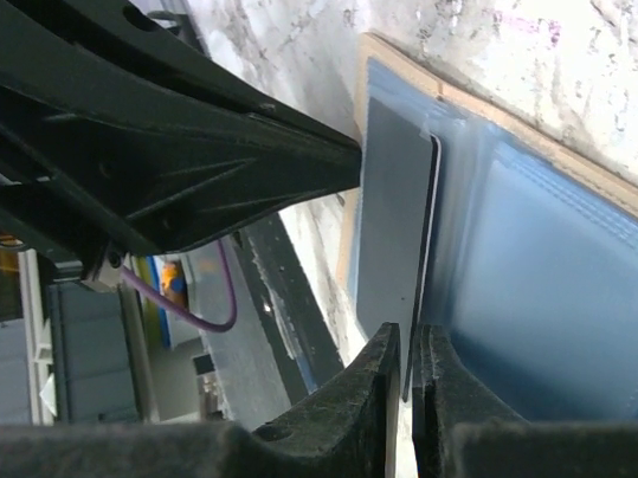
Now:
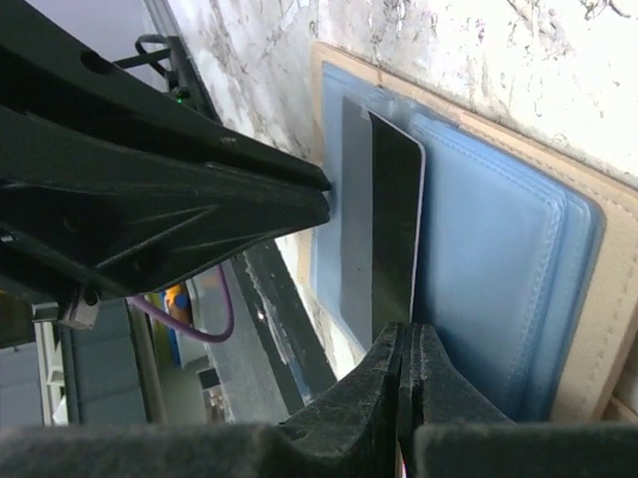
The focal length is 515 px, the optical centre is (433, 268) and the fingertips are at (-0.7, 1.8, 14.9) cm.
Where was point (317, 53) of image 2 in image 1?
[364, 47]
